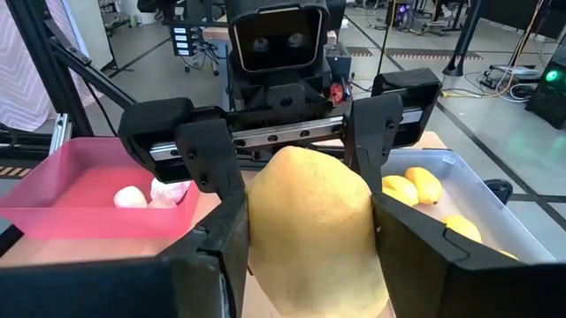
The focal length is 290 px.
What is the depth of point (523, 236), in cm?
36.9
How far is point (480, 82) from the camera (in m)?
3.463
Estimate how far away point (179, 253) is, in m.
0.062
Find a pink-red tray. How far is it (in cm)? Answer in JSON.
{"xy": [44, 200], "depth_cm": 45.1}
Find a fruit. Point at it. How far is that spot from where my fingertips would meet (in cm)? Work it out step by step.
Where the fingertips would meet: pixel (310, 206), depth ≈ 10.9 cm
Fruit: pixel (425, 181), depth ≈ 48.3 cm
Ahead = object depth − fingertip depth = 48.3 − 10.9 = 37.4 cm
Right of the fingertips ≈ 23.1 cm
Down from the fingertips ≈ 2.1 cm
Total distance = √(ahead² + right² + down²) = √(37.4² + 23.1² + 2.1²) = 44.0 cm
